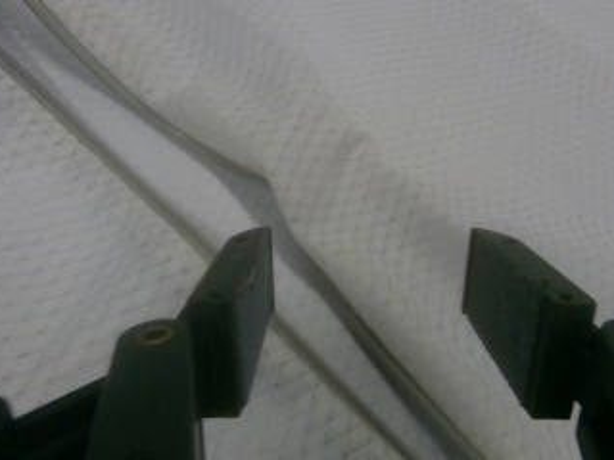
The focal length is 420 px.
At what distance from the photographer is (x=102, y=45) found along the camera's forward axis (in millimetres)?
190

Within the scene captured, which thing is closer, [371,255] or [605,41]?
[371,255]

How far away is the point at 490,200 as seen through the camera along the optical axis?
179 millimetres

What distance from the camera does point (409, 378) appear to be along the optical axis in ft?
0.475

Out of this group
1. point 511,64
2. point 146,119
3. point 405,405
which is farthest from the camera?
point 511,64

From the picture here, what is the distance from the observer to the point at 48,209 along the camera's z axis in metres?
0.159

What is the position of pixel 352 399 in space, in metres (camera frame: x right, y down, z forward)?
(0.015, 0.058, 0.140)

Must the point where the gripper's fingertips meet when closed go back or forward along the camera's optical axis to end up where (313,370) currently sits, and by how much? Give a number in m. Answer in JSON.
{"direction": "forward", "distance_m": 0.031}

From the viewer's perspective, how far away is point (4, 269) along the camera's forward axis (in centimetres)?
14.9

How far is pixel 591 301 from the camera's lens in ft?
0.223

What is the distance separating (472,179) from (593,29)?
0.141m

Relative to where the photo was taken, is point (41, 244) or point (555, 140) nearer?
point (41, 244)

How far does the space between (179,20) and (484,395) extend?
20.8cm

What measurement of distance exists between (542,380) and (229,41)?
18.8cm

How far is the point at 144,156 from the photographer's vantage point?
0.172 meters

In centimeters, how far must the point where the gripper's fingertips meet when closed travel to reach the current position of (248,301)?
4.1

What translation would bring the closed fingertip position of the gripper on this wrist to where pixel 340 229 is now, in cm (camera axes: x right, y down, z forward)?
(-0.2, -0.7, 5.1)

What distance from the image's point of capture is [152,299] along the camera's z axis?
0.145 m

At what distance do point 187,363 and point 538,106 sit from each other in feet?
0.700

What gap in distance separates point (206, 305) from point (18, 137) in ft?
0.480

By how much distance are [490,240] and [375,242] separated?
71 mm

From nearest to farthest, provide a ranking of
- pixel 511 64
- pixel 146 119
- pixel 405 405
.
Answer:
1. pixel 405 405
2. pixel 146 119
3. pixel 511 64

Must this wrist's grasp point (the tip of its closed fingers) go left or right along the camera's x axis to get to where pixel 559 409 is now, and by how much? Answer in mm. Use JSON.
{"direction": "right", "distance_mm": 30}

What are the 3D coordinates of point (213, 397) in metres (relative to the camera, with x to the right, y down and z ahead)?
(-0.016, 0.030, 0.075)

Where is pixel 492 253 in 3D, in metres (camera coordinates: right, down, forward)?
(0.041, 0.005, 0.090)

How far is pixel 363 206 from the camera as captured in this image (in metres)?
0.167
